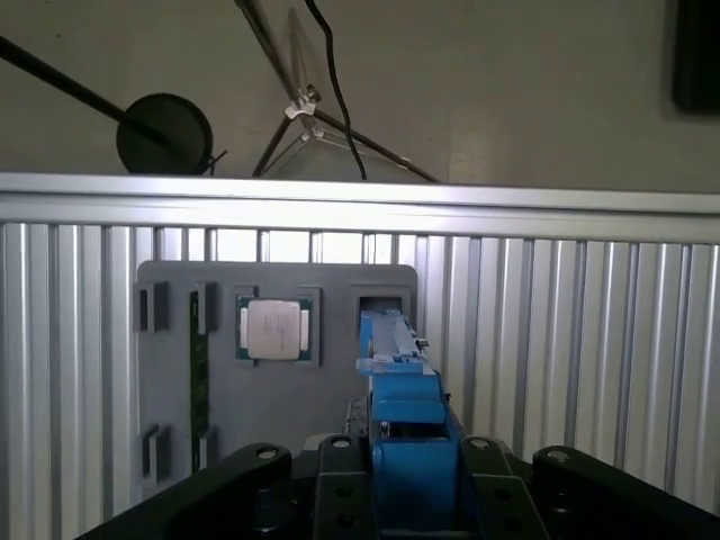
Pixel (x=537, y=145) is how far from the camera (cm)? ~113.8 cm
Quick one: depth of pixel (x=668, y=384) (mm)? ~336 mm
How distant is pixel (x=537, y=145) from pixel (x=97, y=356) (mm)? ~1110 mm
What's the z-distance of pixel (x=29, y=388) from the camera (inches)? ~13.2 in
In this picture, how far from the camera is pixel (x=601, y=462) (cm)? ~9.7 cm
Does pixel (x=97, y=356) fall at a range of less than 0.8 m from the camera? yes
